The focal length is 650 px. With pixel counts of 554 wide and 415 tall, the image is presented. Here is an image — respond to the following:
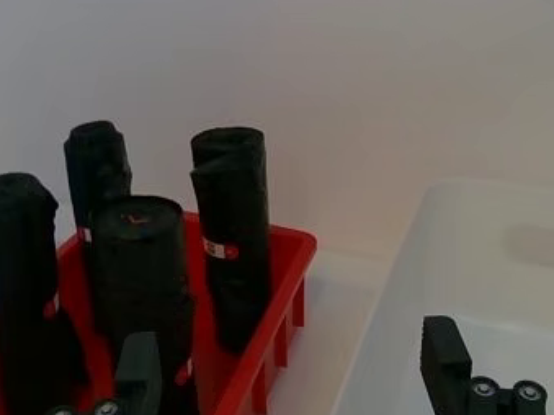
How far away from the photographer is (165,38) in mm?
559

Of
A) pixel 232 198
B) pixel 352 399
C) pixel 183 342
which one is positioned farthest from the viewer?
pixel 232 198

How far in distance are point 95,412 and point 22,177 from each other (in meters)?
0.24

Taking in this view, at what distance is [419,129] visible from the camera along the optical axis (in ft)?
1.72

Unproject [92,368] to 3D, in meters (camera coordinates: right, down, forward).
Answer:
(-0.130, 0.112, 0.463)

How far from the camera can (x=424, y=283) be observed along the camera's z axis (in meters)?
0.48

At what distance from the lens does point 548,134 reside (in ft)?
1.61

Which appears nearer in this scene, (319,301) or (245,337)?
(245,337)

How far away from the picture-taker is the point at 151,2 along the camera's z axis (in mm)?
547

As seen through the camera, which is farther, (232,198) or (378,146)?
(378,146)

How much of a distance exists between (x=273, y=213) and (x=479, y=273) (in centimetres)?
20.1

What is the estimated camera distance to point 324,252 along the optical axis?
60.6 centimetres

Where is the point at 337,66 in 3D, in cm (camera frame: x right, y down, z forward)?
(5.0, -11.6, 52.1)

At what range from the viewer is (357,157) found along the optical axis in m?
0.55

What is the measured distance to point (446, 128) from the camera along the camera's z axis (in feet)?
1.69

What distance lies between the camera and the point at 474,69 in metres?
0.49

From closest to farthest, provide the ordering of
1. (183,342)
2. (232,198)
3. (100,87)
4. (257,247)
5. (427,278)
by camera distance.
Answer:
1. (183,342)
2. (232,198)
3. (257,247)
4. (427,278)
5. (100,87)

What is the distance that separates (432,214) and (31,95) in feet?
1.35

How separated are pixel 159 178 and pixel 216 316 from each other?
214 millimetres

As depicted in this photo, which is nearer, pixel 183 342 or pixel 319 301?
pixel 183 342

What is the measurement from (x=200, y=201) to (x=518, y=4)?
0.27 m

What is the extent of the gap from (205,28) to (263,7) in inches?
2.28

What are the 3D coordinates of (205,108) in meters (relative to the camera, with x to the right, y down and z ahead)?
(-0.065, -0.090, 0.579)
